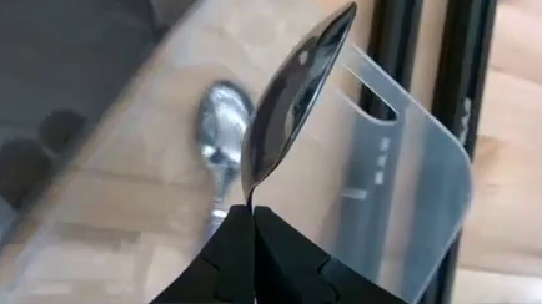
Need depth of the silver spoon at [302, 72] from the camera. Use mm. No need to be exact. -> 108 mm
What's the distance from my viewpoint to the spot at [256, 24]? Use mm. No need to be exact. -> 228 mm
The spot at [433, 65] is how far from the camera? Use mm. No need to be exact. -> 276 mm
